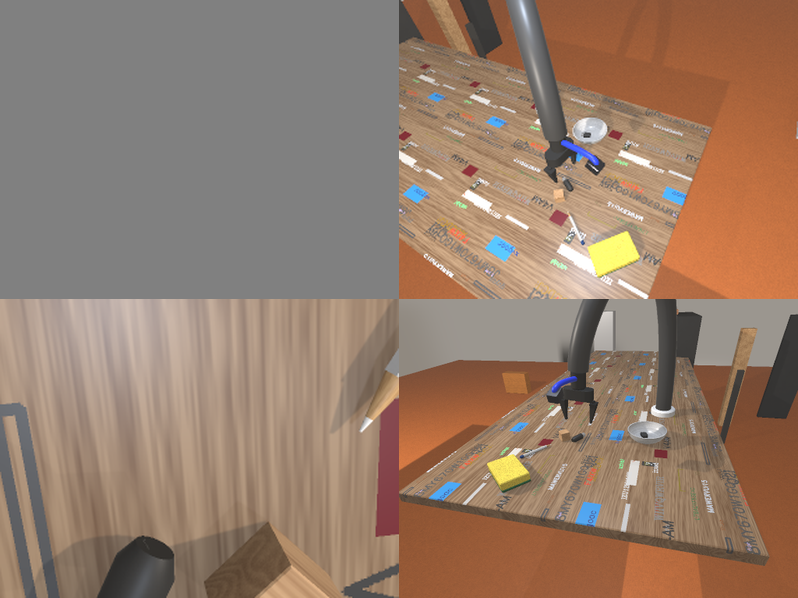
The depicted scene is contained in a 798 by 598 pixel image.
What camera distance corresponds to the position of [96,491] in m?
0.184

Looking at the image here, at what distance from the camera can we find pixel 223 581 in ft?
0.617

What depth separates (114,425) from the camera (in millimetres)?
178

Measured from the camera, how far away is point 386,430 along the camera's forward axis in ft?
0.621

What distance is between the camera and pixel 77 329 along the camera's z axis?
16.8cm

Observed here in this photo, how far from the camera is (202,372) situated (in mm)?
177

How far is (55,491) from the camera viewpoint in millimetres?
182
